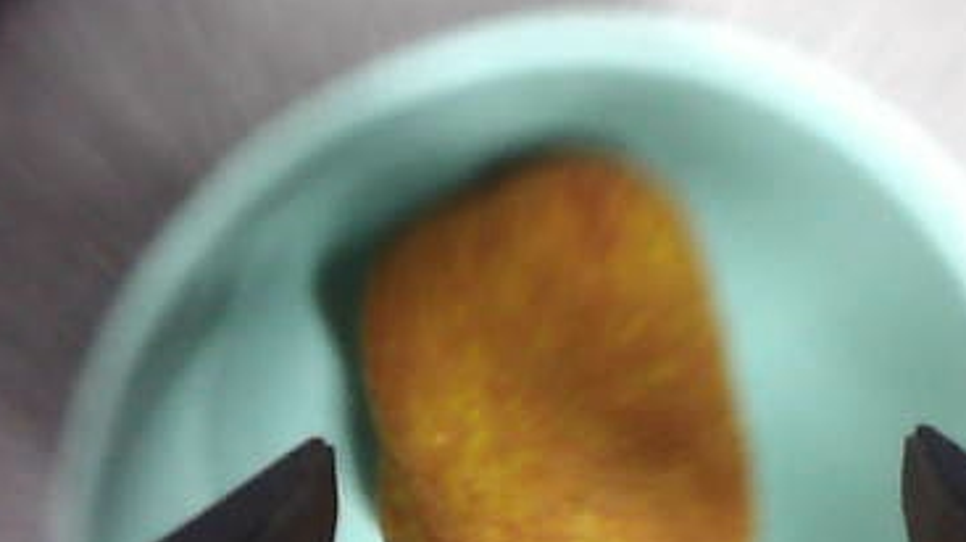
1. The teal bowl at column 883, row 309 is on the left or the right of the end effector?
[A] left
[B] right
B
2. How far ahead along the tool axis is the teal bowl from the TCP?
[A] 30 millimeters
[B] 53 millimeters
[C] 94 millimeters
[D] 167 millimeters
B
